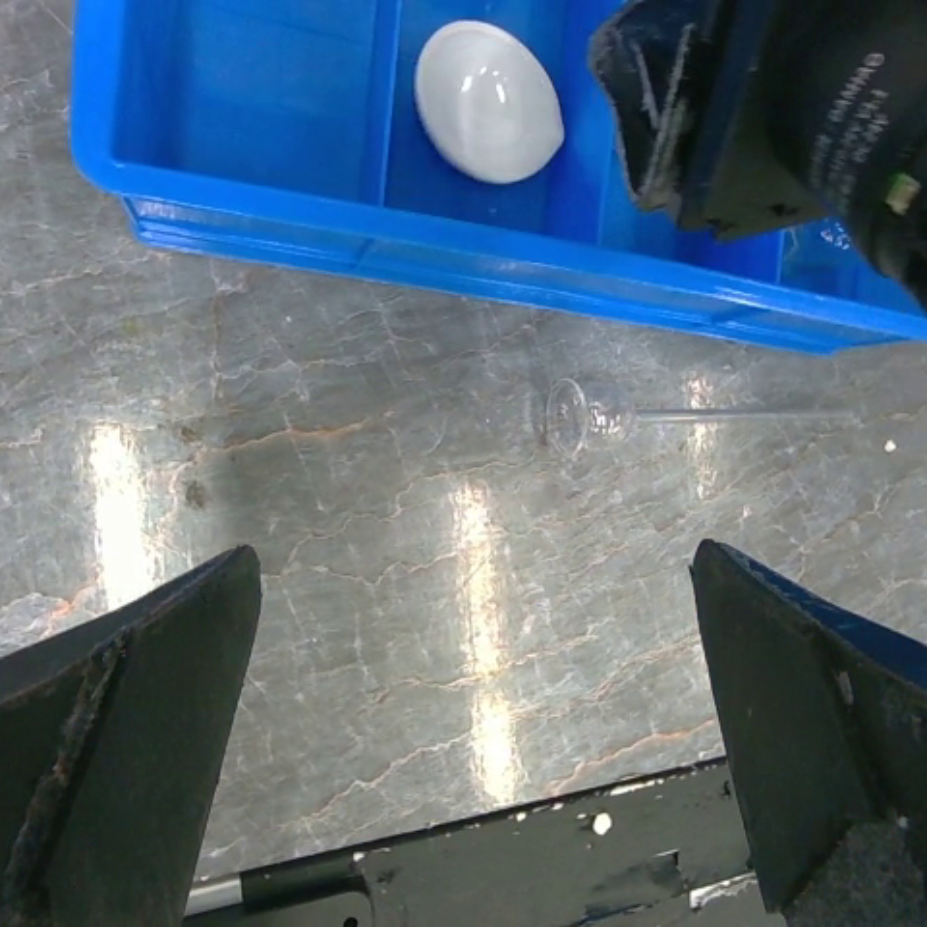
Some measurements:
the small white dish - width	2.6 inches
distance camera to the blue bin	11.8 inches
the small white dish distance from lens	11.8 inches
